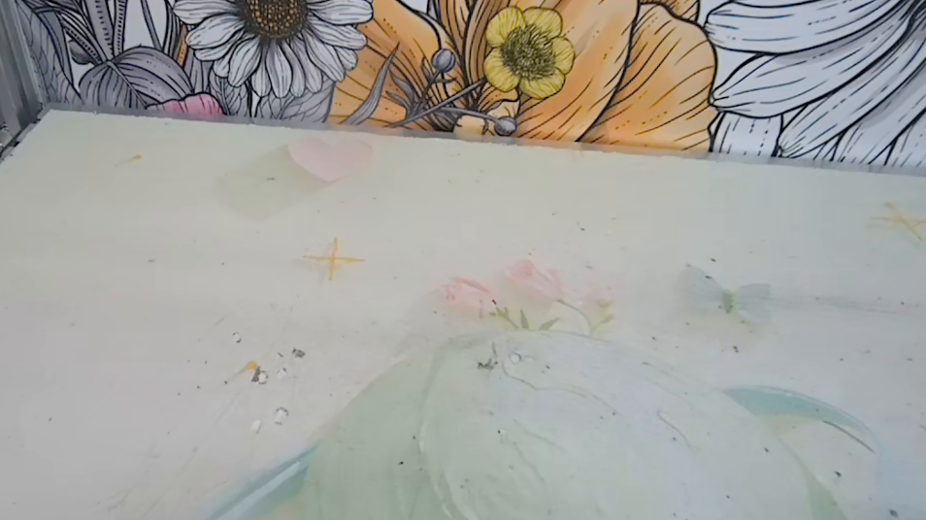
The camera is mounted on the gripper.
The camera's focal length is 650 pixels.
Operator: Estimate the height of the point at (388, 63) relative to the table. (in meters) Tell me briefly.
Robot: It's 0.026 m up.
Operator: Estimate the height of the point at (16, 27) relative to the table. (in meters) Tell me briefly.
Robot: Its height is 0.034 m.
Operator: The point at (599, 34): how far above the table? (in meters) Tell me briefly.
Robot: Its height is 0.055 m.
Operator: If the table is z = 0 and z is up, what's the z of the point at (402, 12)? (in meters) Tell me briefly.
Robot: It's 0.058 m up.
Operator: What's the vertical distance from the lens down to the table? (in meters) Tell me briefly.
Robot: The camera is at 0.206 m.
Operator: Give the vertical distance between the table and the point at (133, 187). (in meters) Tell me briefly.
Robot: It's 0.000 m up.
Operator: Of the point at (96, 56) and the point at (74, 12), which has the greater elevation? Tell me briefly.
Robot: The point at (74, 12) is higher.
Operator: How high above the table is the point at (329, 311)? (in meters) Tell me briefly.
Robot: It's 0.000 m up.
